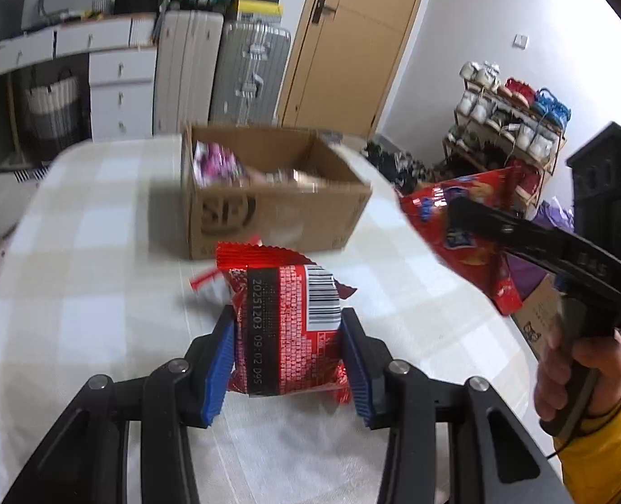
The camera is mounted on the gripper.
Query: Of the two, the shoe rack at x=505, y=122 and the spot at x=216, y=167, which one is farther back?
Result: the shoe rack
Query: What distance separates the spot at x=216, y=167 from the shoe rack at x=505, y=122?
Result: about 2.276 m
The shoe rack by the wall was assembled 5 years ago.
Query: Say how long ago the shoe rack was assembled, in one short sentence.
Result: The shoe rack was assembled 5 years ago.
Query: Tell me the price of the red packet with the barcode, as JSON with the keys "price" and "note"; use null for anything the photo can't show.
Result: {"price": null, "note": "The price can't be told from the photo."}
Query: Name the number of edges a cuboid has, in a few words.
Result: Twelve edges
Query: Please determine how far apart the spot at x=241, y=191 and the red snack packet at x=284, y=320 are.
Result: about 0.216 m
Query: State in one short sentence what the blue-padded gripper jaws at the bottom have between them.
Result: A red packet with a barcode is between the blue-padded jaws.
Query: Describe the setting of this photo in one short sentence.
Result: It is an indoor room with a pale table, suitcases, a wooden door and a shoe rack.
